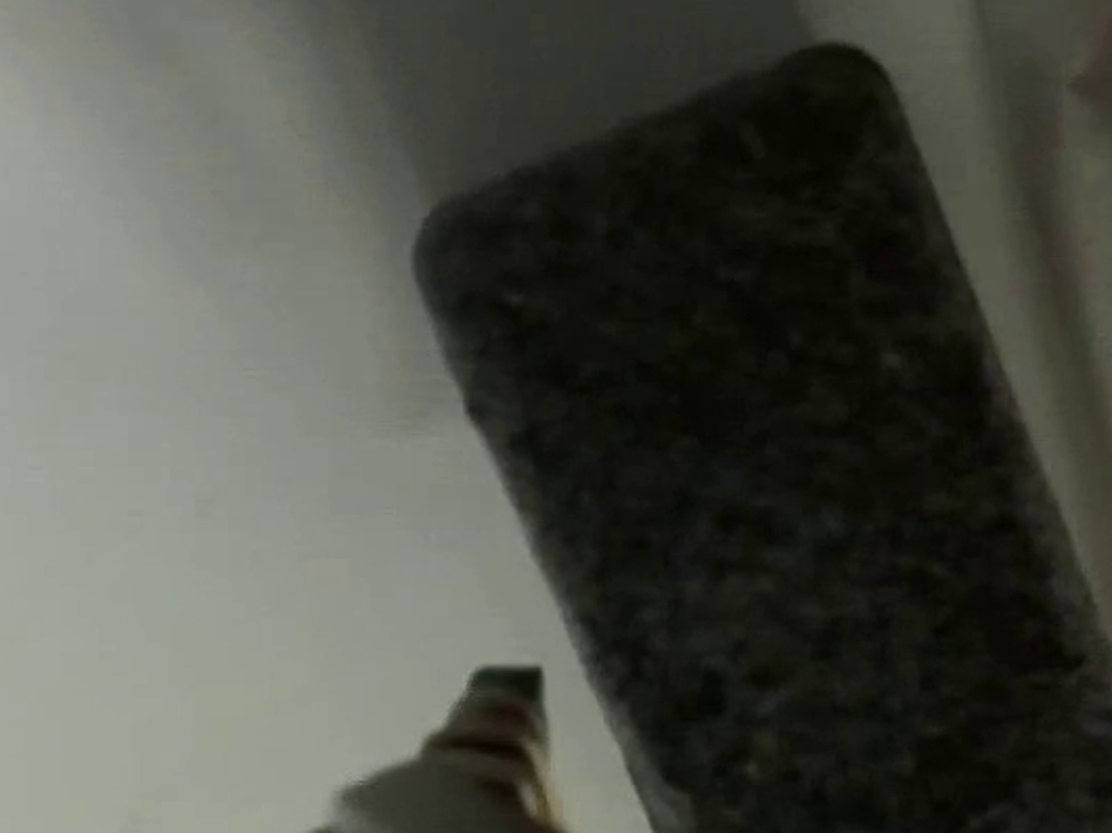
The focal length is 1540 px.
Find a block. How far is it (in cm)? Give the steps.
Pixel: (819, 545)
Edges: (613, 719), (1065, 536)
Apparent span = √((1065 - 613)² + (719 - 536)²) = 488 px
Actual span ≈ 5.0 cm
Distance from the camera = focal length × actual span / apparent span = 1540 × 5.0 / 488 = 15.8 cm
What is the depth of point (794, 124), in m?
0.153
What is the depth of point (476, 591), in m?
0.187
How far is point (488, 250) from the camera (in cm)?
15.4
